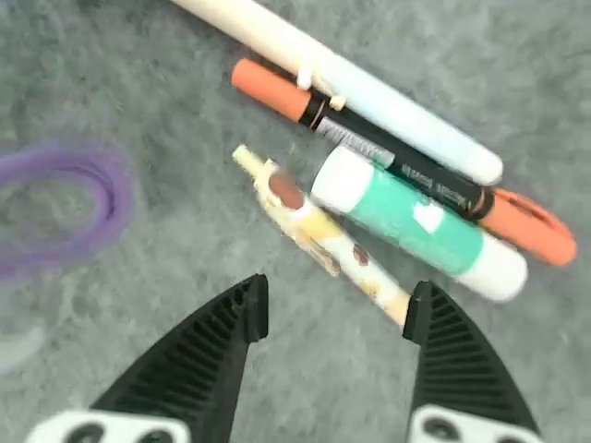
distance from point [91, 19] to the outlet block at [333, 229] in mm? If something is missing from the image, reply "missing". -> missing
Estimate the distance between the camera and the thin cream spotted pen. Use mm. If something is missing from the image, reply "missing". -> approximately 148 mm
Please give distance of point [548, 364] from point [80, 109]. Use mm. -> approximately 212 mm
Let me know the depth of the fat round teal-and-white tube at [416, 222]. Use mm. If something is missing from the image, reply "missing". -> approximately 141 mm
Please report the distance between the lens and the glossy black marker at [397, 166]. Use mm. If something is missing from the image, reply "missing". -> approximately 148 mm
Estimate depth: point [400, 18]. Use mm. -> approximately 143 mm
